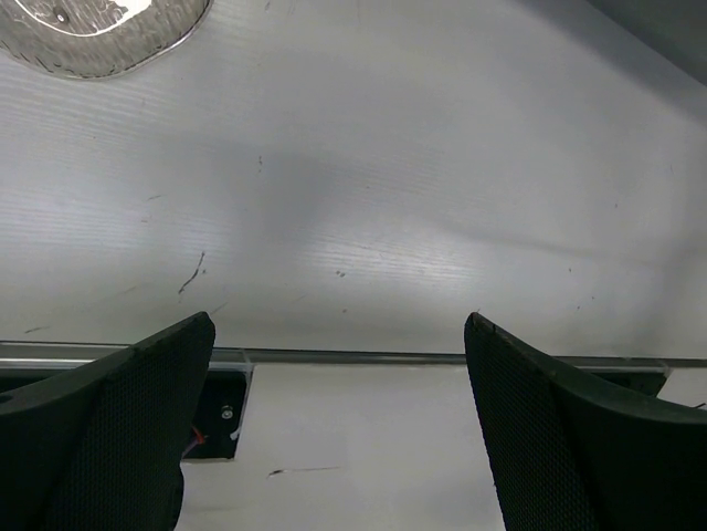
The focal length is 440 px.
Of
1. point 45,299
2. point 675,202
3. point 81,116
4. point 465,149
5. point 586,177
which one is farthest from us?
point 675,202

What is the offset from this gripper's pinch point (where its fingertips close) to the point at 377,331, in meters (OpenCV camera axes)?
(0.029, 0.044, 0.282)

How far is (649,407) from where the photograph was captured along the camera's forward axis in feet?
0.23

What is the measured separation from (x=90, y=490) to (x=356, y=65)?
0.994 feet

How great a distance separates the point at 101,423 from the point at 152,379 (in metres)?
0.02

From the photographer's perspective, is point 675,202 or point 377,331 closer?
point 377,331

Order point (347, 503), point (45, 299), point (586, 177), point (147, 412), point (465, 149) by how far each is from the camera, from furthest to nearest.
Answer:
point (347, 503) > point (586, 177) > point (465, 149) > point (45, 299) > point (147, 412)

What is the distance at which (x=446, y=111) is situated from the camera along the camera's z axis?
0.35m

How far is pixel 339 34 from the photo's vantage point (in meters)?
0.30

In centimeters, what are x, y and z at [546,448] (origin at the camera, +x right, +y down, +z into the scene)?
(3.7, 3.5, 8.3)

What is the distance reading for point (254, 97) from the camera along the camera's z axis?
301 millimetres

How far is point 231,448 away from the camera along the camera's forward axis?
435 millimetres

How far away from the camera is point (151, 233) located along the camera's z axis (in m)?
0.32

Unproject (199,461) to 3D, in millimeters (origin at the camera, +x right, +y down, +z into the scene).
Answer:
(-156, 194, 435)

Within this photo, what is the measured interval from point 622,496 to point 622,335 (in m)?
0.59

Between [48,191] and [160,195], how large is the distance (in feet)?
0.23

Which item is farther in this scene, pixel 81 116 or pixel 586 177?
pixel 586 177

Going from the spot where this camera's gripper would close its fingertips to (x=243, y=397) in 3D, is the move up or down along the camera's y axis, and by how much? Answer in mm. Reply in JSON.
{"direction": "down", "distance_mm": 105}

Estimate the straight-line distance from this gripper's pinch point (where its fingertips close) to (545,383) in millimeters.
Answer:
78

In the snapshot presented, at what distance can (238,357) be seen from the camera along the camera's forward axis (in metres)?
0.39

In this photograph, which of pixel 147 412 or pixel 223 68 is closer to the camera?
pixel 147 412

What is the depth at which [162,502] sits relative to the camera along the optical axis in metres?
0.11

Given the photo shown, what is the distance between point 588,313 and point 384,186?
0.33 m

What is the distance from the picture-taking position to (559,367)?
0.10 metres

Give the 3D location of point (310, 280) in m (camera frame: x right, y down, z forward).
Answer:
(-0.037, 0.009, 0.381)

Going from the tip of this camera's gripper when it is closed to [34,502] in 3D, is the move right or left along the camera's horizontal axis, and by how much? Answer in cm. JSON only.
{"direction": "left", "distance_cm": 4.4}

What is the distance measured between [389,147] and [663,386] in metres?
0.59
